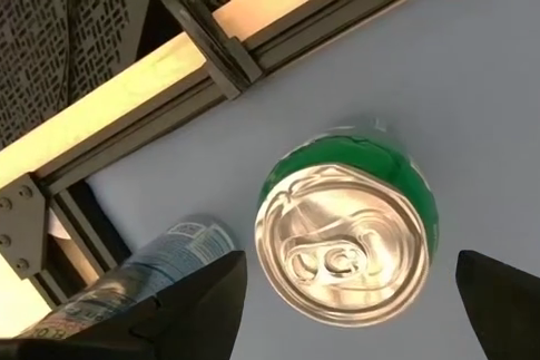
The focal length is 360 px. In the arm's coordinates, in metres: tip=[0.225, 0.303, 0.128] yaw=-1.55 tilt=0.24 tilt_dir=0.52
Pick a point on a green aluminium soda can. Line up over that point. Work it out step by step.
Green aluminium soda can: pixel (349, 217)
Going straight down, the gripper lands at: (351, 267)
Offset right in the picture ≈ -0.001 m
Offset up in the picture ≈ 0.016 m
Picture right, in the arm's axes = (cos(yaw), sin(yaw)) = (cos(-1.55), sin(-1.55)) = (0.021, -1.000)
Picture up, in the arm's axes = (-sin(yaw), cos(yaw)) = (1.000, 0.021)
Move = offset right * picture right + offset up * picture up = -0.001 * (0.021, -1.000) + 0.016 * (1.000, 0.021) = (0.016, 0.001) m
Goal = tip + move = (0.225, 0.303) + (0.016, 0.001) = (0.241, 0.304) m
Distance to move = sqrt(0.016^2 + 0.001^2) = 0.016 m
Lined up before moving (within 0.02 m)? 0.016 < 0.02, so yes
